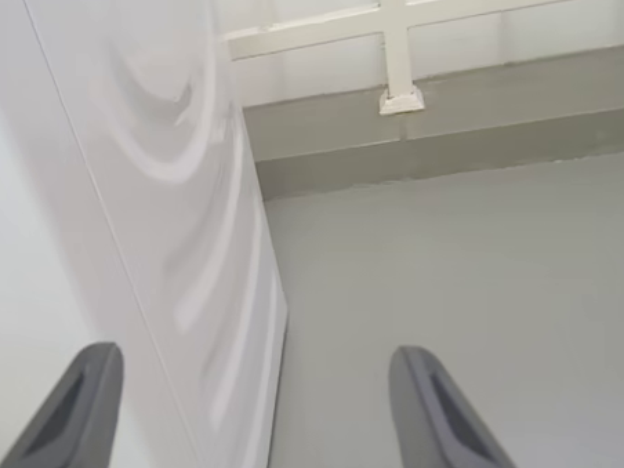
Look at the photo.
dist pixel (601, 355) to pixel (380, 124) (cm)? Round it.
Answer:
62 centimeters
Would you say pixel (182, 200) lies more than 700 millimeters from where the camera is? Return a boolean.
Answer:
False
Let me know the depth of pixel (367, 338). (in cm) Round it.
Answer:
84 centimeters
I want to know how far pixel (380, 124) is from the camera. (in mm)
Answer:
1233 millimeters
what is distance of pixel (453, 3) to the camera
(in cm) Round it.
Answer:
121 centimeters
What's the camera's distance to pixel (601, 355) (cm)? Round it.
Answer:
74 centimeters
